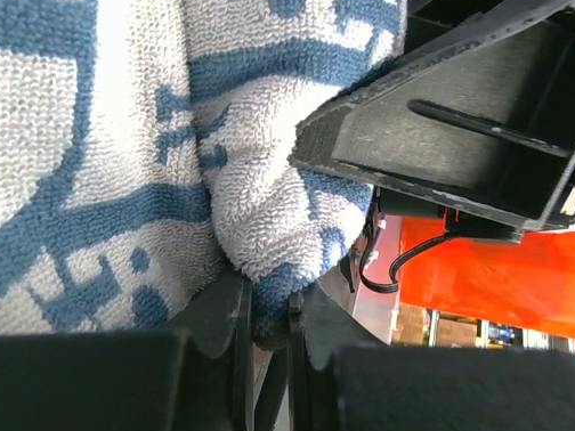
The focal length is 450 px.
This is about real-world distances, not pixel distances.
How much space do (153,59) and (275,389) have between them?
7.99 inches

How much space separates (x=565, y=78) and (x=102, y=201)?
130mm

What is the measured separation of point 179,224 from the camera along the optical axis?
114 millimetres

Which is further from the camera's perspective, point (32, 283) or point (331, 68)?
point (331, 68)

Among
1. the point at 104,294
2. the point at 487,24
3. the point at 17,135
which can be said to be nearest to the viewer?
the point at 17,135

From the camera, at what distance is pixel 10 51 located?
0.066 metres

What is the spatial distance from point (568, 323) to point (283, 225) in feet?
2.495

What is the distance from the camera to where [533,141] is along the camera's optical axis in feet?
0.429

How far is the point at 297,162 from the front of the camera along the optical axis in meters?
0.112

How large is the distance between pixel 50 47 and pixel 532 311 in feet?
2.624

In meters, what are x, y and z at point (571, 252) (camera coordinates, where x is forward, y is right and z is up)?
(0.674, 0.427, -0.056)

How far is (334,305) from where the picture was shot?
3.83 inches

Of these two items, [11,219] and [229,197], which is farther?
[229,197]

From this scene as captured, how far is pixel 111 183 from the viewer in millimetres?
91

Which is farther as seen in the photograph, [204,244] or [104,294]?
[204,244]

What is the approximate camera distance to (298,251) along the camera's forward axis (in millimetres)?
109

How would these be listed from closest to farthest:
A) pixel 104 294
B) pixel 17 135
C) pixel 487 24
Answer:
pixel 17 135
pixel 104 294
pixel 487 24

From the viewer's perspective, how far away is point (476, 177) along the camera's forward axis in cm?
13.9

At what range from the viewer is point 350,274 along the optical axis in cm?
35.4

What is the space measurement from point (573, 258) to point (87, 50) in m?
0.764

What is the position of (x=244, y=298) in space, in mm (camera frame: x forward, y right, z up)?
(108, -10, -20)

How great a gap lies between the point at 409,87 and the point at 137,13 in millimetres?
71

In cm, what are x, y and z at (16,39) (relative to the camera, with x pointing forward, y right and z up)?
(6.7, -4.2, 2.7)
